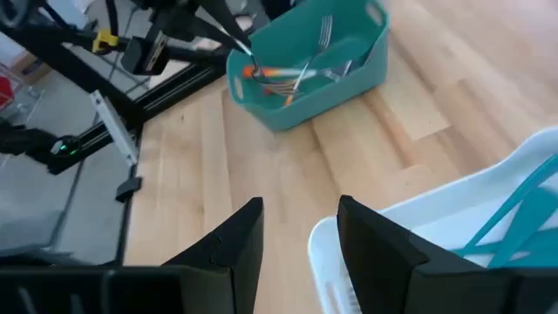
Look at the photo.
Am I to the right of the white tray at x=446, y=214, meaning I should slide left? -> nope
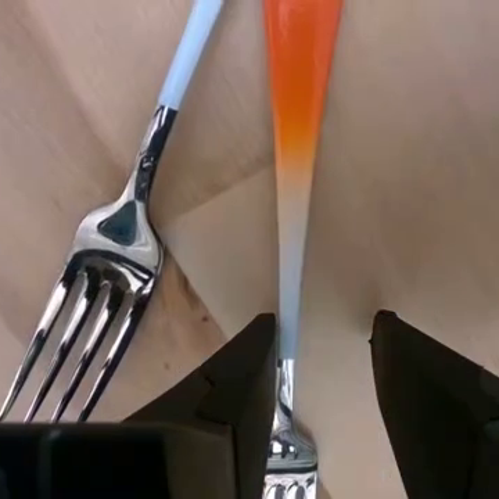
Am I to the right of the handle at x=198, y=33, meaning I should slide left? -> yep
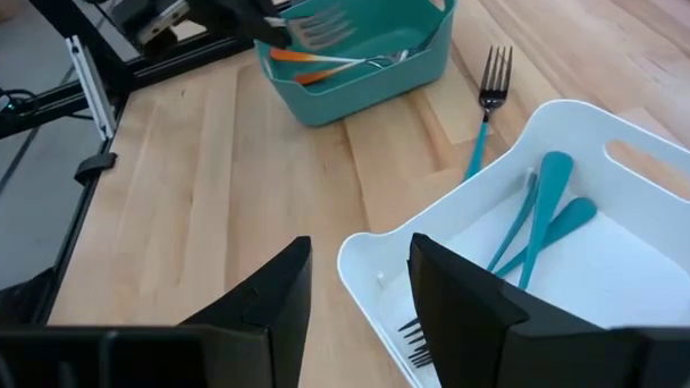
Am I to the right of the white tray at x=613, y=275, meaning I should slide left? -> nope
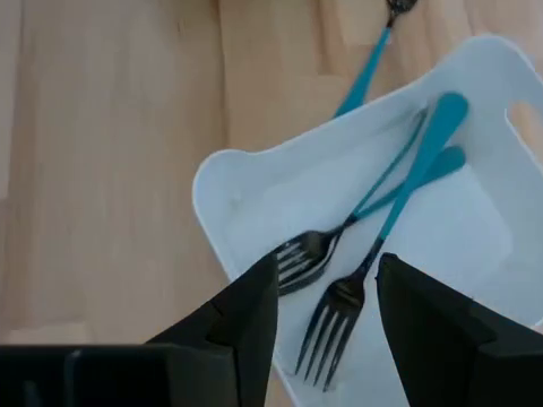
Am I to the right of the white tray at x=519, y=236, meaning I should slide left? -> nope
